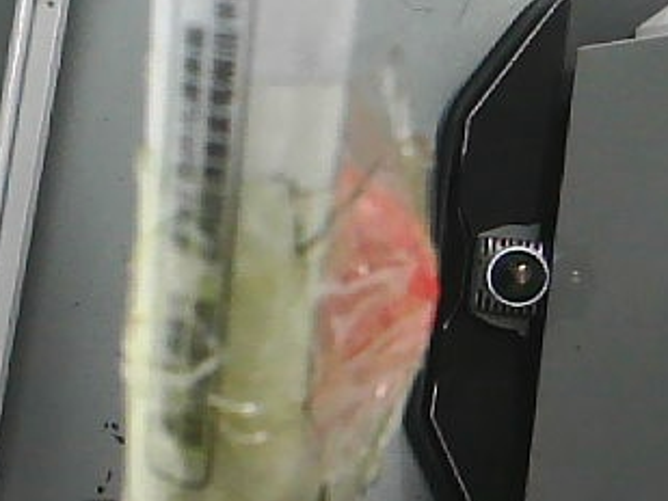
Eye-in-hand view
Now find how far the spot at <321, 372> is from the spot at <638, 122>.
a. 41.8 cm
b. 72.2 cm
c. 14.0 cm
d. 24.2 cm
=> b
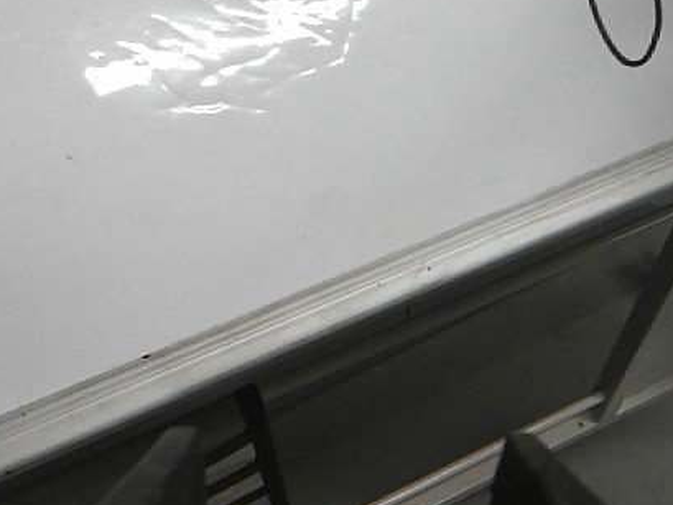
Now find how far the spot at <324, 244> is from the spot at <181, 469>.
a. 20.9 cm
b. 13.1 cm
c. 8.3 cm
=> a
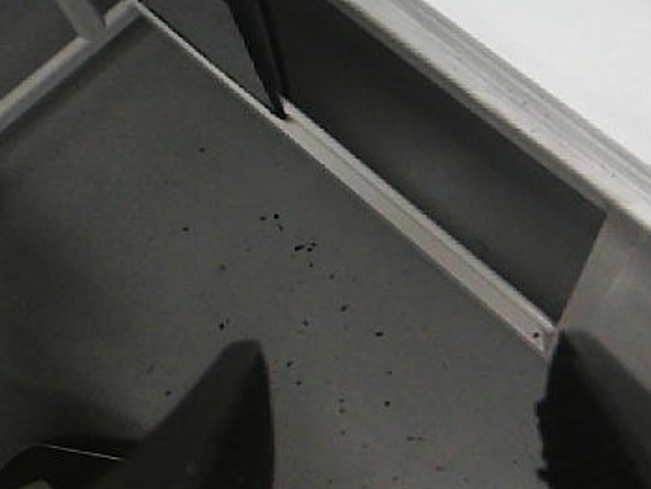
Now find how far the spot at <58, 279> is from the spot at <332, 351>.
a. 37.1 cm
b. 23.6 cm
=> a
